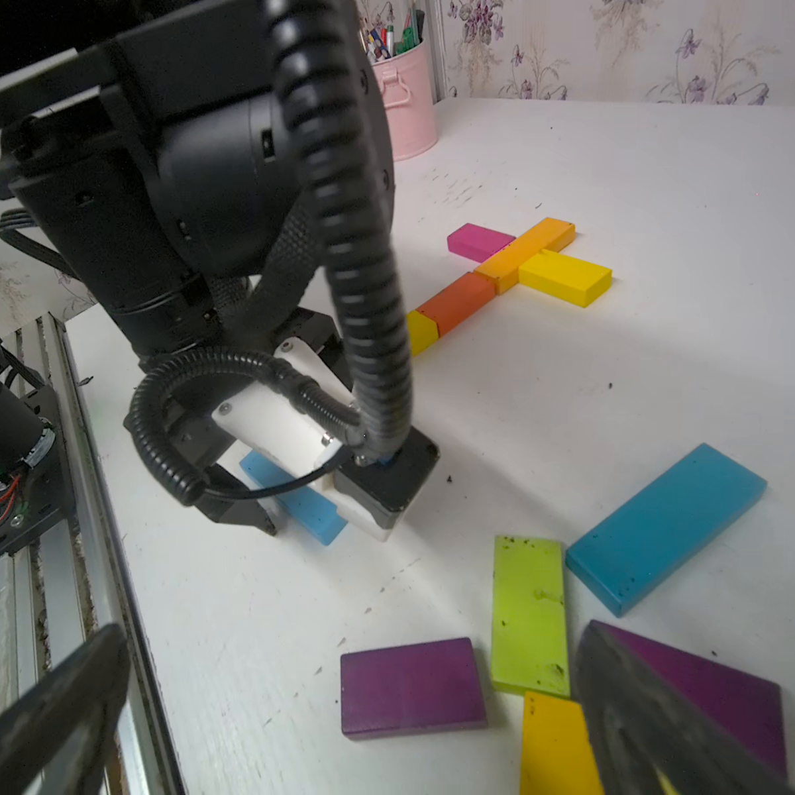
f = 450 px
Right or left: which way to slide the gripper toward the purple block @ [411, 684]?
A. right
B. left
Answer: A
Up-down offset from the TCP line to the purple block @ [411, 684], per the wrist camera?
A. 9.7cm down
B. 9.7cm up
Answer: A
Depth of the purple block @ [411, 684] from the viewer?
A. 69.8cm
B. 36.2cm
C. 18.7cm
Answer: C
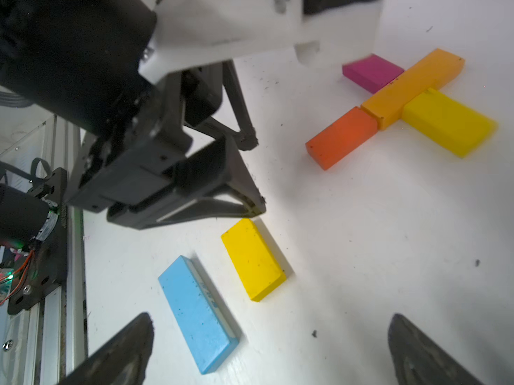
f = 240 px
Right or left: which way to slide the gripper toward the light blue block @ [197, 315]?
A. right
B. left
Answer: B
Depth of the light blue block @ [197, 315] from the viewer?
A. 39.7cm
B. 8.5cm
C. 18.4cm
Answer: C
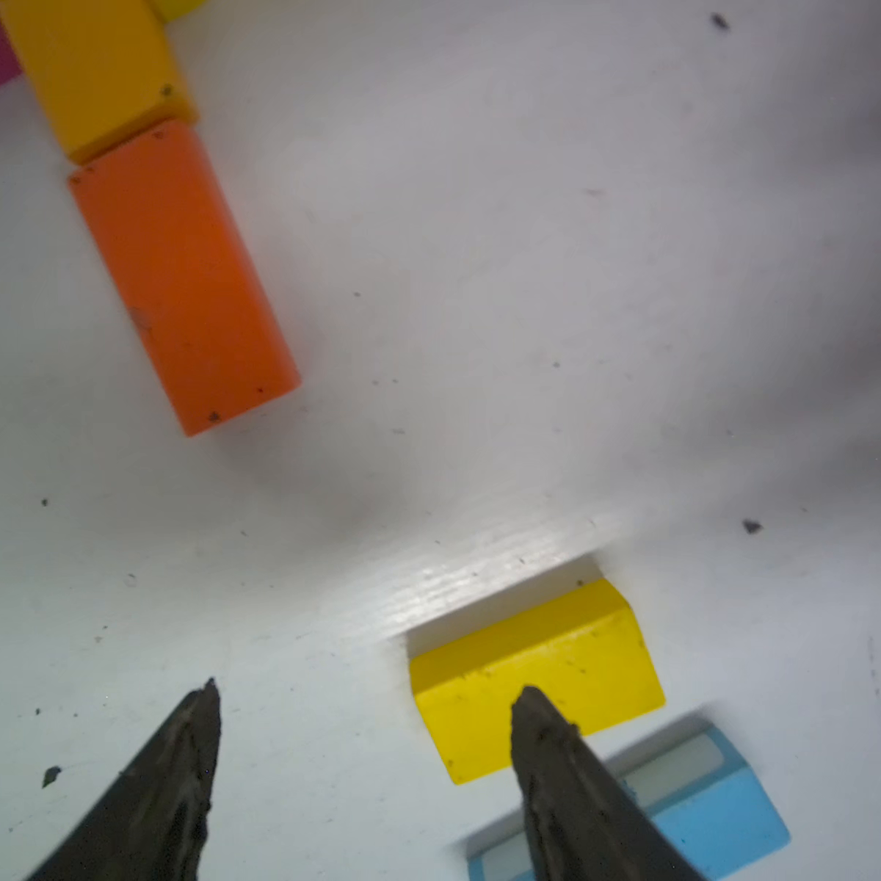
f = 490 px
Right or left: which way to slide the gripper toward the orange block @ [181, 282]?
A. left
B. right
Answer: A
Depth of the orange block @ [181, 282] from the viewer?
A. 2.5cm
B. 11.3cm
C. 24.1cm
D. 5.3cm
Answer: B
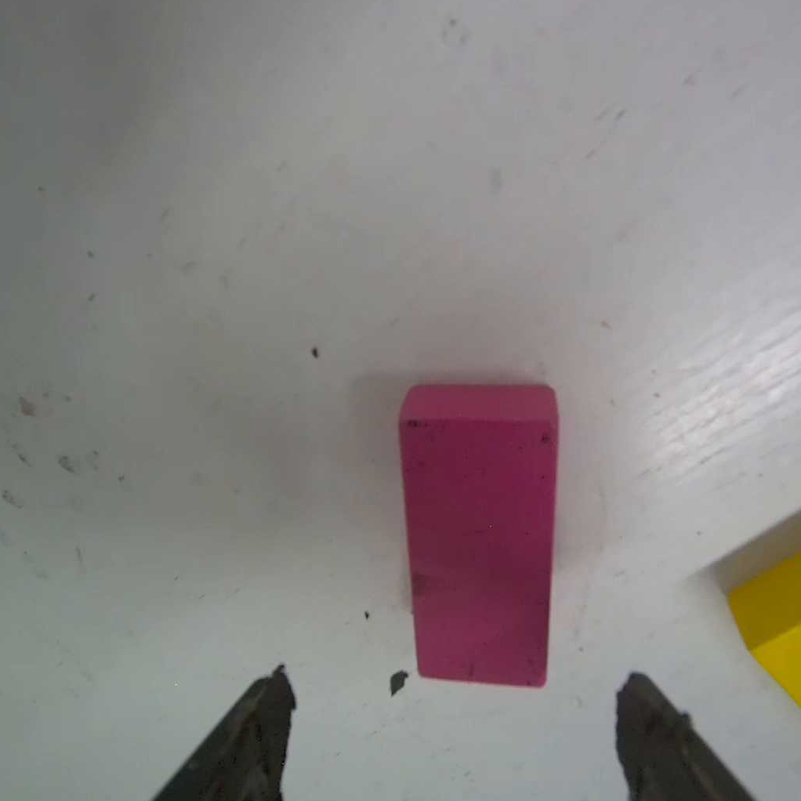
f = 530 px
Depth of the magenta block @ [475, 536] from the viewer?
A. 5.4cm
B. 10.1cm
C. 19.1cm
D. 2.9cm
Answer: B
